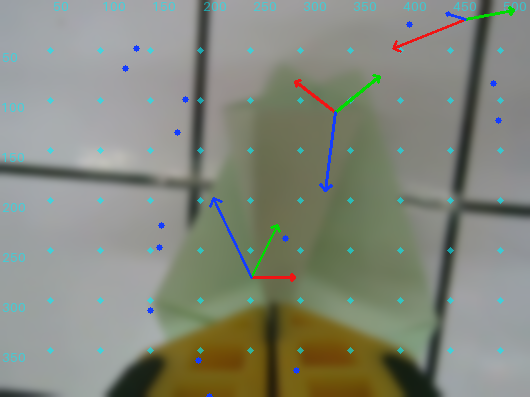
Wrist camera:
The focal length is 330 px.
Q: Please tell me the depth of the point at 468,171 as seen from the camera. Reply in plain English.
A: Its depth is about 12.1 centimetres.
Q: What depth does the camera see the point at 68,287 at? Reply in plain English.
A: The camera is 13.7 centimetres from the point at 68,287.
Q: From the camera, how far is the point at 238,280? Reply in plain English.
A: About 11.3 centimetres from the camera.
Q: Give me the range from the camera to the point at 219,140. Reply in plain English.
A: That's 12.5 centimetres.
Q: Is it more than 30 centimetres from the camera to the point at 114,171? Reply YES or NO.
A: NO.
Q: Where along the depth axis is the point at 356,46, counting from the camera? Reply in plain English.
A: 11.8 centimetres from the camera.
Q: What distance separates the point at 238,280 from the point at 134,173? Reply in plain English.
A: About 6.0 centimetres.
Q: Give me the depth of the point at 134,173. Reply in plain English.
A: 12.9 centimetres.
